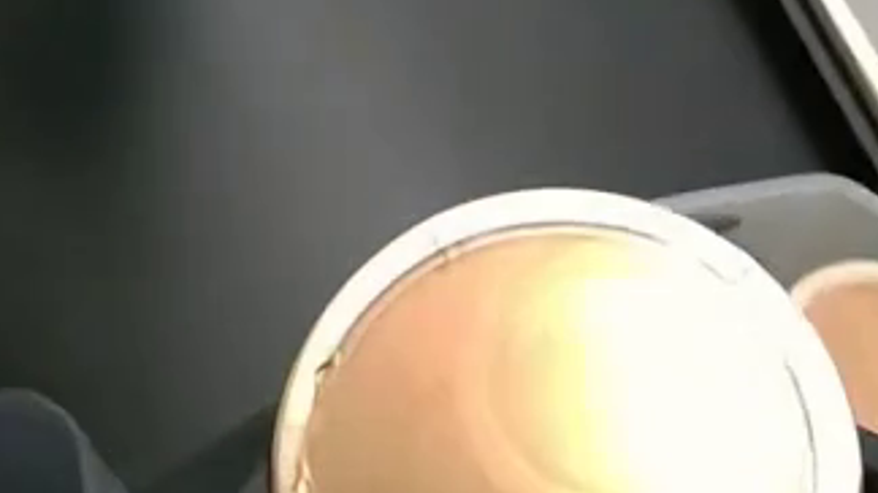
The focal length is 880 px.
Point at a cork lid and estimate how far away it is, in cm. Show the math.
Position in the image: (567, 448)
Opposite edges: (277, 482), (857, 482)
Span in the image = 857 - 277 = 580 px
Actual span ≈ 5.7 cm
Depth = focal length * actual span / span in the image = 880 * 5.7 / 580 = 8.6 cm
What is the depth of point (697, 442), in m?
0.090
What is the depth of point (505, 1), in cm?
42.2
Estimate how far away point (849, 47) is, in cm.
40.1
